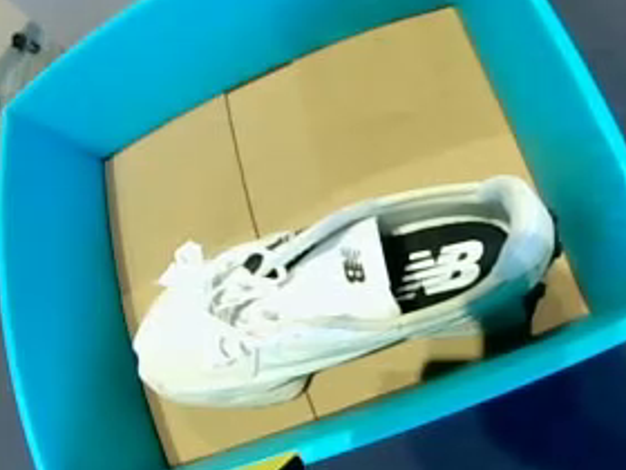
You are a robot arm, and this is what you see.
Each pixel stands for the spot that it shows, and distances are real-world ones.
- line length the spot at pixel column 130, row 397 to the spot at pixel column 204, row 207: 16.5 cm
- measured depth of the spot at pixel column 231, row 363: 27.1 cm
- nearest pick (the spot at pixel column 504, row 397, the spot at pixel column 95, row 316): the spot at pixel column 504, row 397
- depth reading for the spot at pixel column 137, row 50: 32.6 cm
